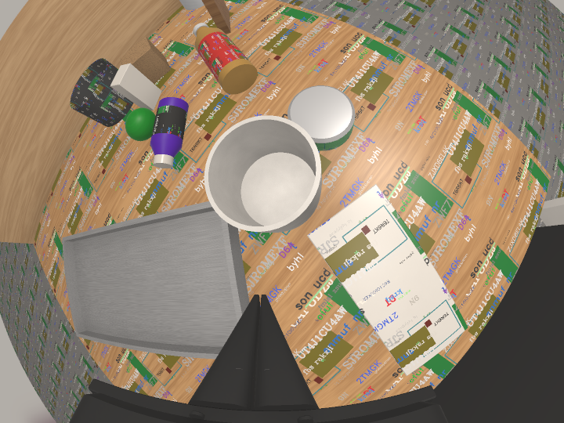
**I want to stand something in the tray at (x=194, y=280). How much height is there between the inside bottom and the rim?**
1.0 inches

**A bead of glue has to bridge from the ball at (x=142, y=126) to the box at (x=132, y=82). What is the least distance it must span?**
0.6 inches

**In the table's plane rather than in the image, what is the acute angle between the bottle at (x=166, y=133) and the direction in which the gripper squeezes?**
87 deg

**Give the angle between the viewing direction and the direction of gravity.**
12 deg

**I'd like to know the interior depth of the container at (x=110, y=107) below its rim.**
3.5 inches

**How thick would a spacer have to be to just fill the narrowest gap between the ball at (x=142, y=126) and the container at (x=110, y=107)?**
2.7 inches

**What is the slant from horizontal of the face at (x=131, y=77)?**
90 deg

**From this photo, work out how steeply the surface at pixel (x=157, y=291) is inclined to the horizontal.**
0 deg

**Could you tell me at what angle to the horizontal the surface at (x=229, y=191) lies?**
88 deg

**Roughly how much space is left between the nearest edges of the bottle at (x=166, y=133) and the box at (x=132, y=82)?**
1.8 inches

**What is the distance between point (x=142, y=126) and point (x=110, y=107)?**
4.9 inches

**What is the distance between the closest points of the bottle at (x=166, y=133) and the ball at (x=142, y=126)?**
0.3 inches

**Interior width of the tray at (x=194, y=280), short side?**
7.4 inches

